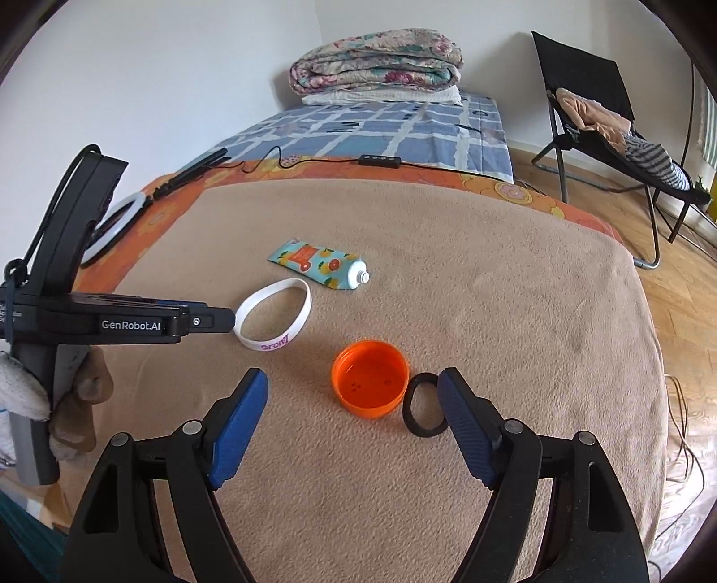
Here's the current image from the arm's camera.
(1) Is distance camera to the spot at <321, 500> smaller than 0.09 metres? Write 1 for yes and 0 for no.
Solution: 0
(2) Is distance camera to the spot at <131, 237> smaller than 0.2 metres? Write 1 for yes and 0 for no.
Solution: 0
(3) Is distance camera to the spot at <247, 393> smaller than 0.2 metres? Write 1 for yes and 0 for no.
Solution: 1
